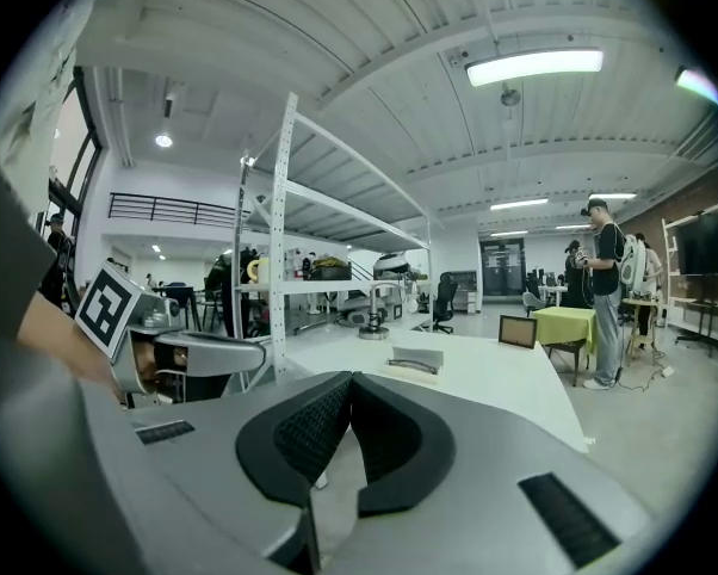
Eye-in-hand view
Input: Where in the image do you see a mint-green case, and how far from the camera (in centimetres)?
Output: This image doesn't seem to have a mint-green case in it.
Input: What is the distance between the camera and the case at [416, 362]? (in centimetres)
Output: 47.5 centimetres
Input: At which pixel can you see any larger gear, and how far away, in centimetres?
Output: I don't see any larger gear in this image.
